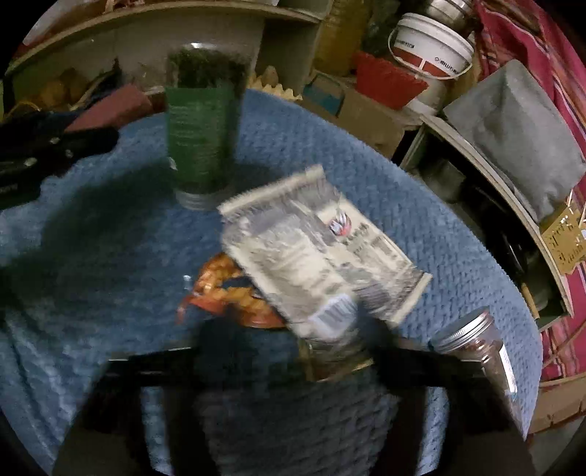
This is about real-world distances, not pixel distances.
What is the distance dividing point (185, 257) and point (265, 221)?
64mm

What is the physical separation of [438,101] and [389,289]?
0.818m

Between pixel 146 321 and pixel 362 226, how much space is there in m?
0.159

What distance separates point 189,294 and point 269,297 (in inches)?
2.41

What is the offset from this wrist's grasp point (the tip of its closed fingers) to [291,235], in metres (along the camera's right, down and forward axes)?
(-0.003, -0.040, 0.009)

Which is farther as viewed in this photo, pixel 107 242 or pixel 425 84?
pixel 425 84

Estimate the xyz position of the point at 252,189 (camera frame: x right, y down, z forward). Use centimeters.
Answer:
(-3.7, -4.6, 19.8)

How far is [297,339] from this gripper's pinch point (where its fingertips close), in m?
0.027

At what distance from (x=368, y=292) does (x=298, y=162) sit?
162 millimetres

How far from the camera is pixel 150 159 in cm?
19.2

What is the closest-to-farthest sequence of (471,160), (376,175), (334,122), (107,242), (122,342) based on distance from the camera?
(122,342) < (107,242) < (376,175) < (471,160) < (334,122)

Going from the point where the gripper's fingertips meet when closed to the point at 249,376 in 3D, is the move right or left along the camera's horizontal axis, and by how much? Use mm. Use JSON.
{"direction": "left", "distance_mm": 27}

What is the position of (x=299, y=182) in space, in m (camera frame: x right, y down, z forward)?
(0.004, -0.044, 0.169)

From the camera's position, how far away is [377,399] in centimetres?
11.7

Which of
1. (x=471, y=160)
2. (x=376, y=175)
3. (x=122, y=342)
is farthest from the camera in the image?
(x=471, y=160)

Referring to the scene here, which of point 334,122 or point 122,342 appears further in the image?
point 334,122

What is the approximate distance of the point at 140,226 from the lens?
0.493 ft

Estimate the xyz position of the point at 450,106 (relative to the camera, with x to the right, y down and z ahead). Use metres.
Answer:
(0.538, -0.461, 0.533)

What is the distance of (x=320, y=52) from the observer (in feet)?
1.670

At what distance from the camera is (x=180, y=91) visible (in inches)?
3.92

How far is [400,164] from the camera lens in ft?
1.935

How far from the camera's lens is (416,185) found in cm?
25.5

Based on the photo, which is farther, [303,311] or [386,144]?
[386,144]

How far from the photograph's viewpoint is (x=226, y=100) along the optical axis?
115 millimetres

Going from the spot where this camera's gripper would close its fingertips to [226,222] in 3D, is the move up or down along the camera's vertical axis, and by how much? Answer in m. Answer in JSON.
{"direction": "up", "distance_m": 0.048}

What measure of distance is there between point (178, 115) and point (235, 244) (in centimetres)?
9.0

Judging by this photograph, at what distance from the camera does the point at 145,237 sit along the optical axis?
147 millimetres
